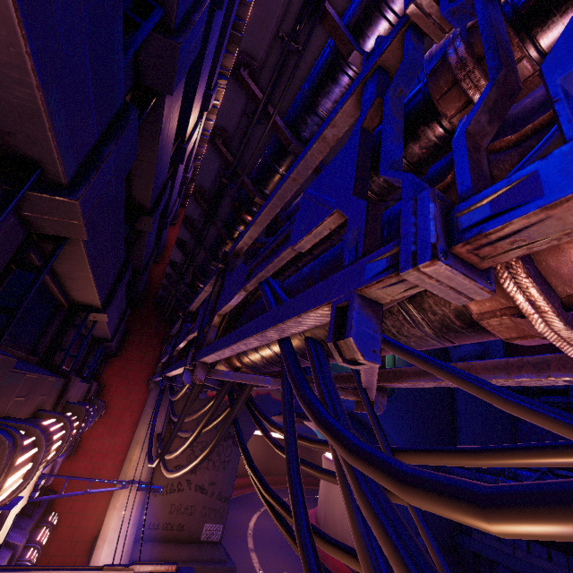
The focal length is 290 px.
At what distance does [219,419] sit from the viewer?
7.19 metres

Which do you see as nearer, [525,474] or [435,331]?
[435,331]

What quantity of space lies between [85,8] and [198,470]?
16621mm

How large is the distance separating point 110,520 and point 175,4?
1470 cm

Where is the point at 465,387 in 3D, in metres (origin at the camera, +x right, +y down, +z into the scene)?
(0.92, 0.52, 1.48)

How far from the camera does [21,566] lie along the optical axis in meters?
3.91

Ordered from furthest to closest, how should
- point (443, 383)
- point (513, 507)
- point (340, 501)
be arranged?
point (340, 501)
point (443, 383)
point (513, 507)

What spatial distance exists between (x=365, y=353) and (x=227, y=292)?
363cm

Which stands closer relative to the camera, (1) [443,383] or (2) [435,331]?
(2) [435,331]

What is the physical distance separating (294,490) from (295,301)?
1.43 m

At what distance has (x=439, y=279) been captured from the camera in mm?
1096

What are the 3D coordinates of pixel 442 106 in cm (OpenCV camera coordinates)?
(124, -143, 228)

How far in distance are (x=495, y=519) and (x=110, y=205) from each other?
526cm

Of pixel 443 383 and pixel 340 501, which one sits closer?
pixel 443 383

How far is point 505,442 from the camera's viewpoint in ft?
71.2

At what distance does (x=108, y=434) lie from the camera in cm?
1453

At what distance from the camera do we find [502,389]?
134 centimetres

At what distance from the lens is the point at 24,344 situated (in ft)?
17.4

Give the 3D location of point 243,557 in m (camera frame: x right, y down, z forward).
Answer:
(-3.56, 22.23, 23.52)

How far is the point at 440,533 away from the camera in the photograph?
19.6 meters

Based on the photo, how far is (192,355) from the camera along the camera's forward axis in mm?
5254

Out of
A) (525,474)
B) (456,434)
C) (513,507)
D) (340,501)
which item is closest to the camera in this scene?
(513,507)

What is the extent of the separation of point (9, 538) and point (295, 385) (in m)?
12.5
